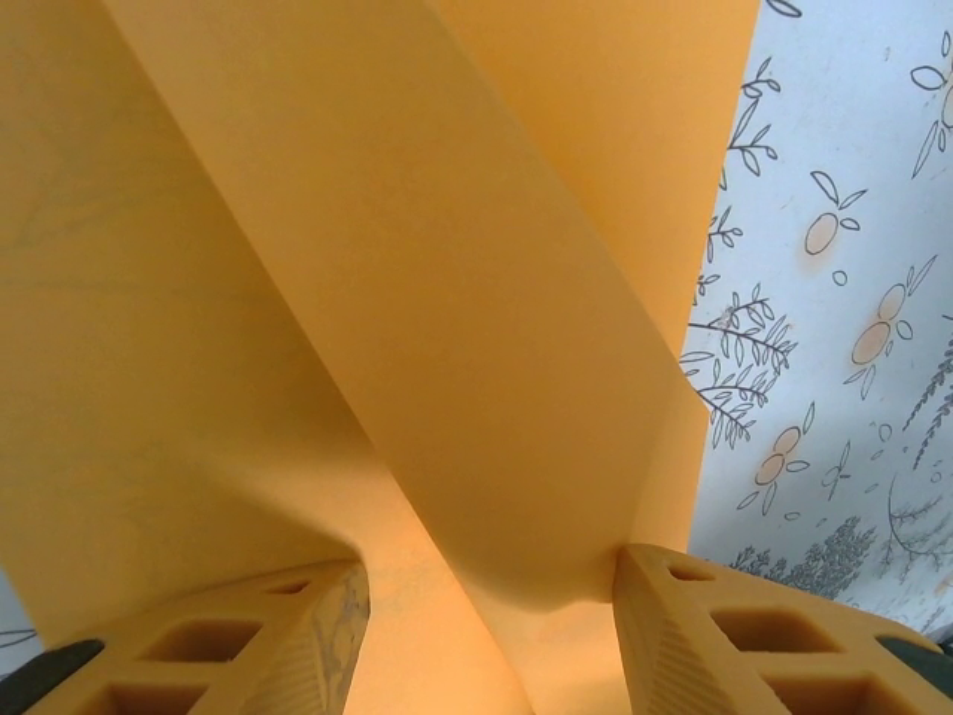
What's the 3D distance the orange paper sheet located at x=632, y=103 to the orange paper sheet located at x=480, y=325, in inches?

1.4 inches.

